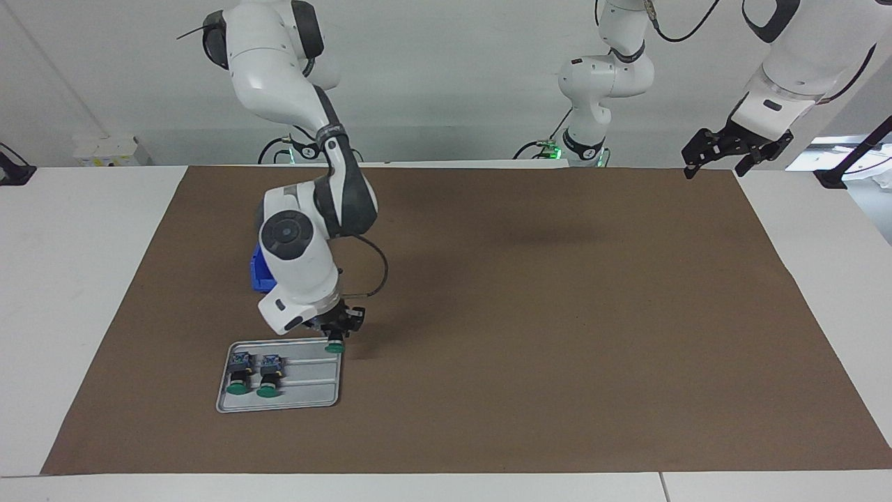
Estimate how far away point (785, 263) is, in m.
1.069
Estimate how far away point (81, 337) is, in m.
0.918
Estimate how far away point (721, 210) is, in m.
1.171
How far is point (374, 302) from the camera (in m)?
0.983
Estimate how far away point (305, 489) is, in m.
0.763
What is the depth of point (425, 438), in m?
0.815
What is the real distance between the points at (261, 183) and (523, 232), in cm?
73.3
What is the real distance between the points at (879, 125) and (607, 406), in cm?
110.1
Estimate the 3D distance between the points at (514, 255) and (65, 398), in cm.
98.8
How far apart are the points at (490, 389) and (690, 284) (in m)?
0.555
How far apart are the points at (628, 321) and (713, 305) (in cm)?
21.6
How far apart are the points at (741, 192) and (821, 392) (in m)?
0.567
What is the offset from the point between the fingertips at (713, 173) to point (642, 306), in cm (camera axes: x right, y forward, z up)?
-1.7, 23.3, -26.4
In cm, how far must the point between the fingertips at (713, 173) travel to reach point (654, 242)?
36.4
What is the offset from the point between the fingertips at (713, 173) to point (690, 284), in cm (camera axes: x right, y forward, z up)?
11.6, 27.1, -21.7
